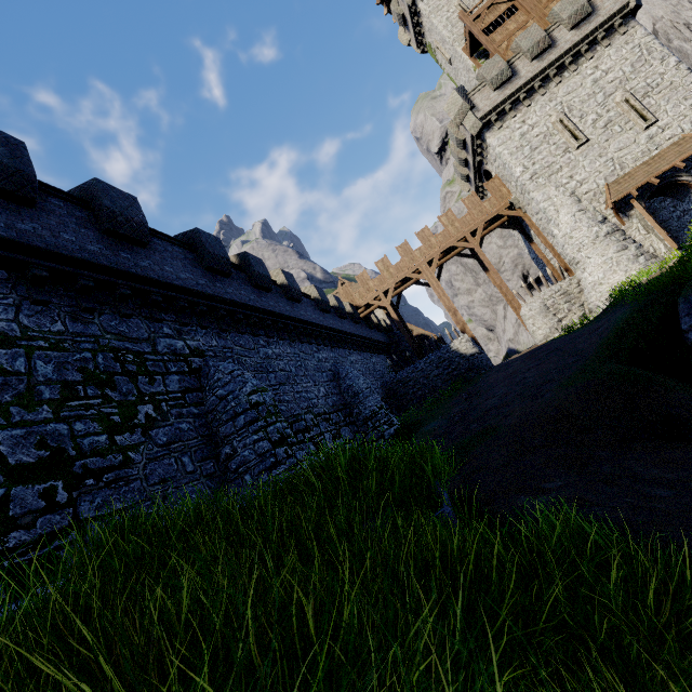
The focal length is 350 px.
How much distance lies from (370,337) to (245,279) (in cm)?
1587

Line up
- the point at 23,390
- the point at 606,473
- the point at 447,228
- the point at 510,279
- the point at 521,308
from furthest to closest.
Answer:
1. the point at 510,279
2. the point at 447,228
3. the point at 521,308
4. the point at 23,390
5. the point at 606,473

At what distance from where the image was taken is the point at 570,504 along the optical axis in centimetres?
511

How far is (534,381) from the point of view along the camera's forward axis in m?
12.7

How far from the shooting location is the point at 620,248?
19.7 metres

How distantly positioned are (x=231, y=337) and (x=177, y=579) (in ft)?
37.1

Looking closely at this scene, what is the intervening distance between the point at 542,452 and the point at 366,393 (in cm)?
1246

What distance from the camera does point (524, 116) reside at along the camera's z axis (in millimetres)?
22578

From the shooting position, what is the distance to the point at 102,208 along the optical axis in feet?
32.7

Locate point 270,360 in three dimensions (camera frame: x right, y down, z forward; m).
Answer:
(-3.26, 0.63, 15.01)

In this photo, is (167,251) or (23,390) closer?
(23,390)

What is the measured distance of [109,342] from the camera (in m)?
8.79

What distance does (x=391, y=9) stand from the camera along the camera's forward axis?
3238cm

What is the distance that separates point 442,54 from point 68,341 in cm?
3728

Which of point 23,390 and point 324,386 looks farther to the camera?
point 324,386

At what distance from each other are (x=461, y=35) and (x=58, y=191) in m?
32.4

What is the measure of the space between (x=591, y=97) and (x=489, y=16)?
32.1 ft

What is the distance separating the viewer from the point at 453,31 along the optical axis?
91.6ft

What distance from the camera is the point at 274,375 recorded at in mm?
14547

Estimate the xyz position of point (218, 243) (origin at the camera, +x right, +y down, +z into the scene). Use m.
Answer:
(-5.36, -4.31, 14.61)

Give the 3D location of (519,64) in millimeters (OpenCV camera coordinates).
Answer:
(11262, -18278, 22453)

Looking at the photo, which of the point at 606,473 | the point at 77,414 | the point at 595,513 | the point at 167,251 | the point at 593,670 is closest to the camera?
the point at 593,670

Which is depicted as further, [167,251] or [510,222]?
[510,222]
